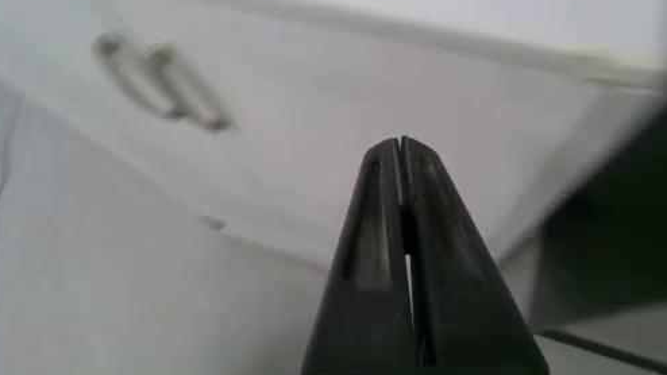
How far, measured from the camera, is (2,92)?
1406mm

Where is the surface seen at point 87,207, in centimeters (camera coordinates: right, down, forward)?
(-64.1, 5.0, 121.2)

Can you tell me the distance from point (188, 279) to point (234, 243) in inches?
5.32

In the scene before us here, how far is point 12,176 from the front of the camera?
1298 millimetres

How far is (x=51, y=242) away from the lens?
120.0cm

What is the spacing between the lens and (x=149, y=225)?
3.794 ft

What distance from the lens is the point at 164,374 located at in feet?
3.437

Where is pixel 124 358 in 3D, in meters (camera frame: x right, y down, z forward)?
(-0.481, 0.396, 1.077)

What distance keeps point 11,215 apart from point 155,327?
0.541 m

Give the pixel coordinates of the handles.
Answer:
(161, 81)

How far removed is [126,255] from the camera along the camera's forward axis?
1144 mm

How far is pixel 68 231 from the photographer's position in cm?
120.0

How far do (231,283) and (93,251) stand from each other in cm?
38.1

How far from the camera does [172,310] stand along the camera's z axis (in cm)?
108.0

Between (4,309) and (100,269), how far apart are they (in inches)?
10.31
